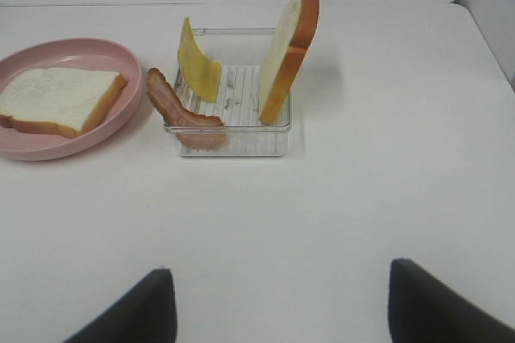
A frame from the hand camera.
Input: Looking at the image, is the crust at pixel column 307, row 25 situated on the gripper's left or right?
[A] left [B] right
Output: B
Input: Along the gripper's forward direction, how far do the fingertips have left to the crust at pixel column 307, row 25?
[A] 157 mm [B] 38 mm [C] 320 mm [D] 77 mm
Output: C
